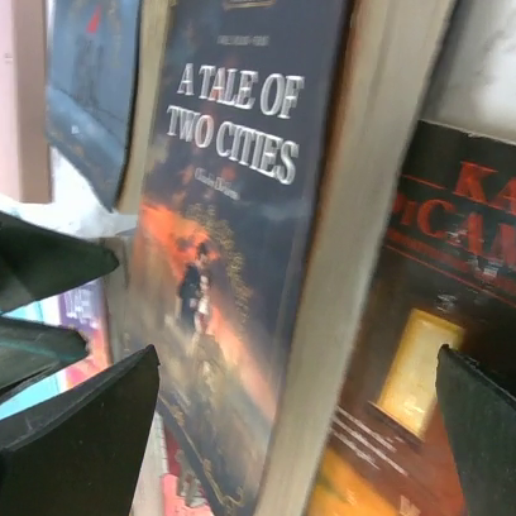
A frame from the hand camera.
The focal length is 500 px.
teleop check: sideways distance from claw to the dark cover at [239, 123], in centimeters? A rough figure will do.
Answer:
Estimate: 2 cm left.
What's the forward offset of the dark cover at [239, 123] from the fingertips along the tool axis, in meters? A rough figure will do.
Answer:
Approx. 0.08 m.
